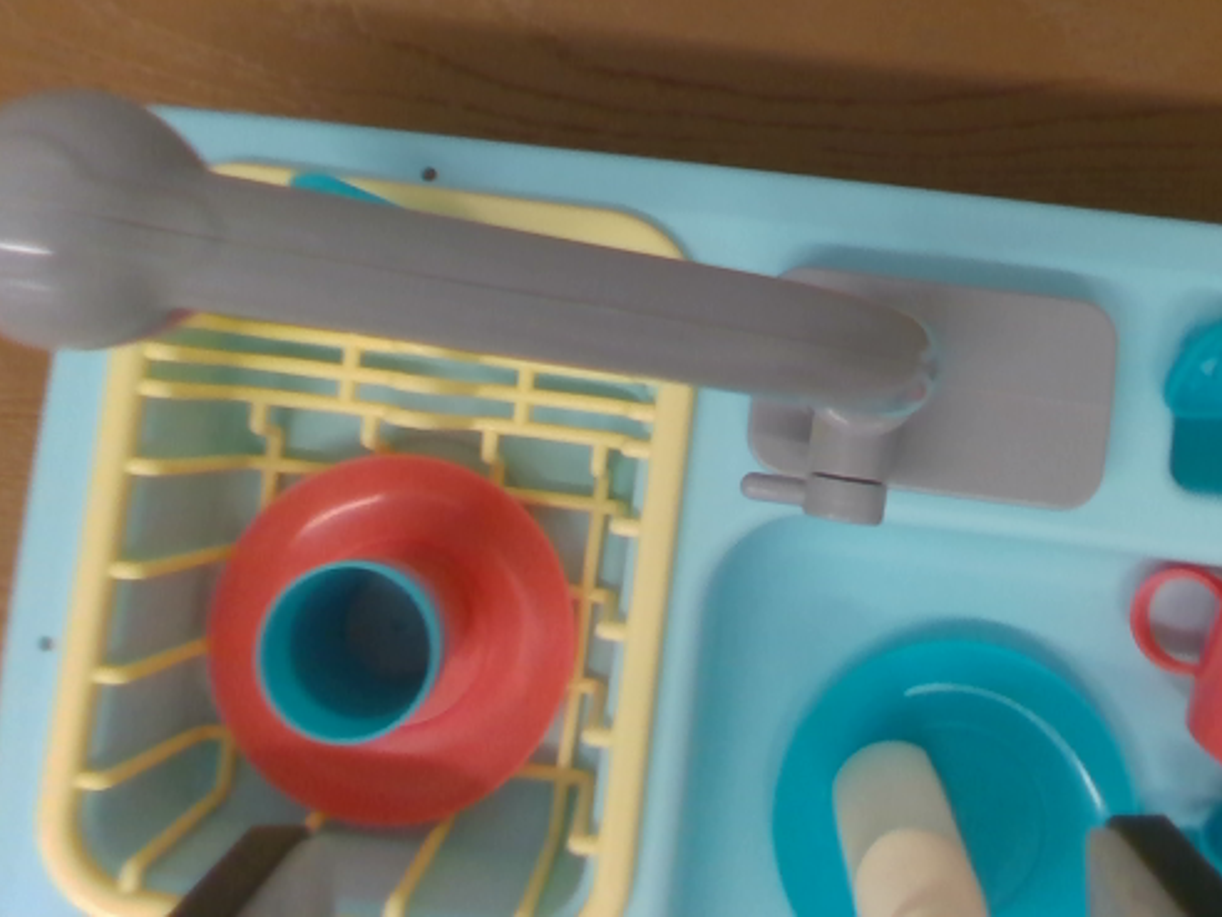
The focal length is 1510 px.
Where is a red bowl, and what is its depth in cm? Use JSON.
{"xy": [423, 518], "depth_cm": 41.5}
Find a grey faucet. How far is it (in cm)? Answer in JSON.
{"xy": [83, 227], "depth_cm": 17.9}
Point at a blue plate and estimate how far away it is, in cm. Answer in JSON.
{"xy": [1027, 756], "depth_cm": 41.5}
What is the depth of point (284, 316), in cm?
19.4
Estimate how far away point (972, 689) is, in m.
0.415
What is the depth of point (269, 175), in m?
0.368
